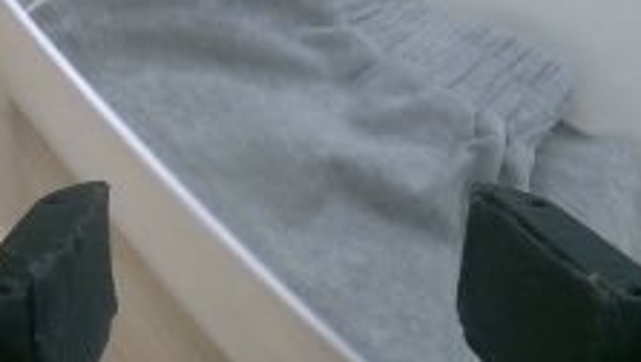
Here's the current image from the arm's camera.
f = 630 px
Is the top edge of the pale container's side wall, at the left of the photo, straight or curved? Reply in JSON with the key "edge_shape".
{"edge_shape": "straight"}
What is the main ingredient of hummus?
Chickpeas
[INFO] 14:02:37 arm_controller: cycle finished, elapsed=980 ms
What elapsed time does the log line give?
980 ms
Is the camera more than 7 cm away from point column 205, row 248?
yes
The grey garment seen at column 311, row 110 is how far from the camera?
Somewhere near 26.6 cm.
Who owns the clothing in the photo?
Can't tell from the photo
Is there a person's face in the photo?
No, there is no face in the photo.
